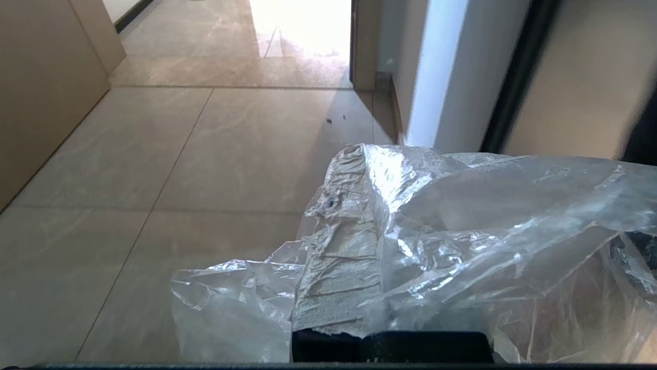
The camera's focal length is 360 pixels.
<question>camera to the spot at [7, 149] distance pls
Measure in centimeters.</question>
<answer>I'd estimate 101.4 centimeters.</answer>
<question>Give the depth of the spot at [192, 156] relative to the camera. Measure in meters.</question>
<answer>Depth: 1.155 meters.</answer>
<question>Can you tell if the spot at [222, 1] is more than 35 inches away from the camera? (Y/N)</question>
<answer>Y</answer>
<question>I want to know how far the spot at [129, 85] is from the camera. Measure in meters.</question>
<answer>Maybe 1.460 meters.</answer>
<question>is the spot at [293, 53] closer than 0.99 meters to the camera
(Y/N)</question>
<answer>N</answer>
